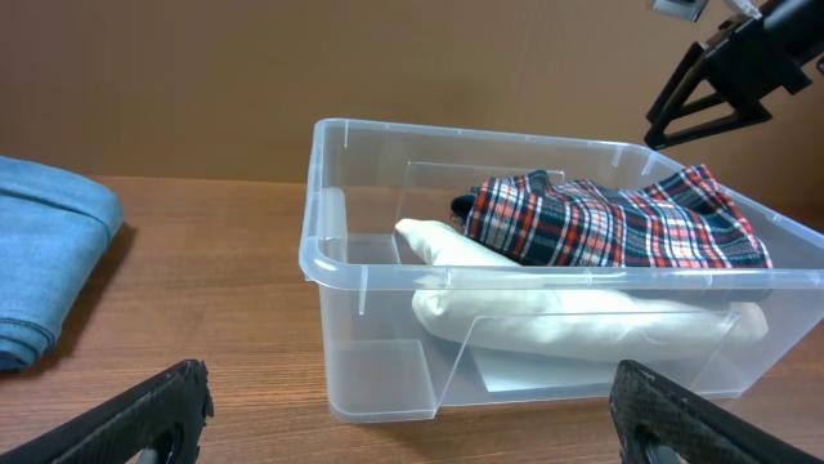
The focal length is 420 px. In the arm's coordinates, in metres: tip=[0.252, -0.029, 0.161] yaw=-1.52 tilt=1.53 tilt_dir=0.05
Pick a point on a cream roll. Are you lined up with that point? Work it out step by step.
Cream roll: at (568, 316)
Spot straight below the gripper: below the image
Error right in the image ≈ 0.095 m
Error up in the image ≈ 0.113 m
Image right, in the arm's axes = (cos(yaw), sin(yaw)) = (cos(-1.52), sin(-1.52)) = (0.051, -0.999)
Image up, in the arm's axes = (-sin(yaw), cos(yaw)) = (0.999, 0.051)
Move = error right × image right + error up × image up = 0.095 × (0.051, -0.999) + 0.113 × (0.999, 0.051) = (0.118, -0.089) m
Goal = tip + move = (0.252, -0.029) + (0.118, -0.089) = (0.370, -0.118) m
Length of the move = √(0.118² + (-0.089)²) = 0.148 m
Lined up (within 0.02 m)? 0.148 ≥ 0.02, so no
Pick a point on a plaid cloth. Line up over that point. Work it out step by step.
Plaid cloth: at (604, 219)
Spot straight below the gripper: below the image
Error right in the image ≈ 0.148 m
Error up in the image ≈ 0.209 m
Image right, in the arm's axes = (cos(yaw), sin(yaw)) = (cos(-1.52), sin(-1.52)) = (0.051, -0.999)
Image up, in the arm's axes = (-sin(yaw), cos(yaw)) = (0.999, 0.051)
Move = error right × image right + error up × image up = 0.148 × (0.051, -0.999) + 0.209 × (0.999, 0.051) = (0.216, -0.137) m
Goal = tip + move = (0.252, -0.029) + (0.216, -0.137) = (0.468, -0.166) m
Length of the move = √(0.216² + (-0.137)²) = 0.256 m
Lined up to begin with (within 0.02 m)? 0.256 ≥ 0.02, so no
